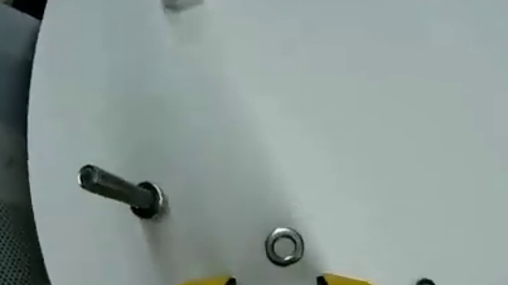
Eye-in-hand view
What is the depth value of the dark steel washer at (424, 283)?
In camera coordinates, the dark steel washer at (424, 283) has a depth of 4.9 inches.
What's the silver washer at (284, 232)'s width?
Edge to edge, the silver washer at (284, 232) spans 0.8 inches.
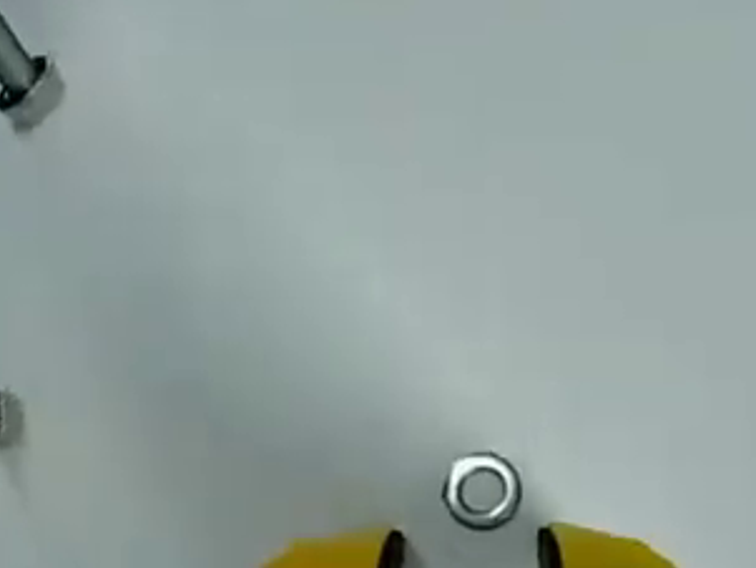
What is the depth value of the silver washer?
In camera coordinates, the silver washer has a depth of 5.2 inches.
